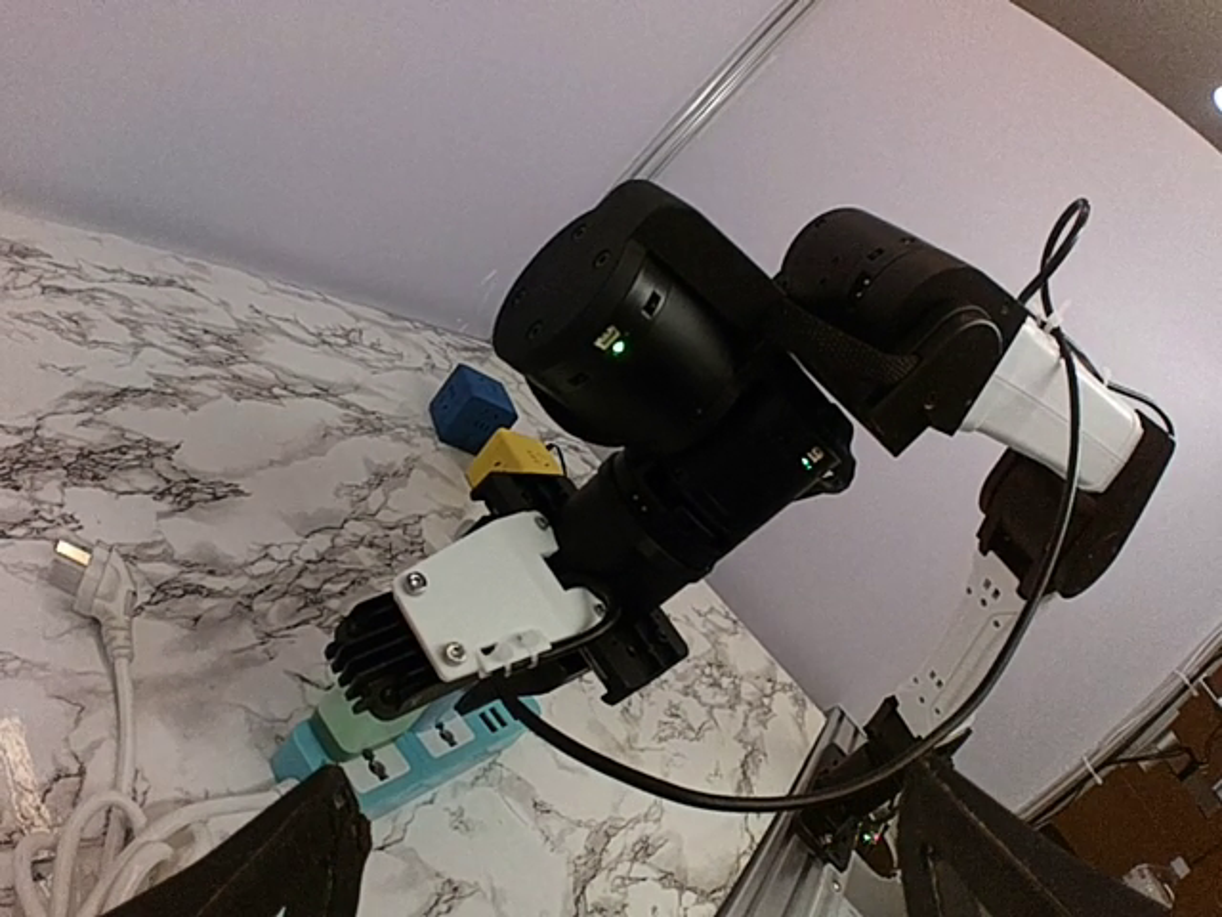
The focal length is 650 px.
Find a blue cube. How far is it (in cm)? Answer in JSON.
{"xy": [472, 405], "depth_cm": 59.3}
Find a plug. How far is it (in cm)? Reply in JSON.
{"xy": [90, 574], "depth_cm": 20.8}
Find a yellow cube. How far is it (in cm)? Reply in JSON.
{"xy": [516, 453], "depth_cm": 55.3}
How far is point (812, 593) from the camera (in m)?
0.791
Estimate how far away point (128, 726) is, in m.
0.199
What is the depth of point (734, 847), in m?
0.417
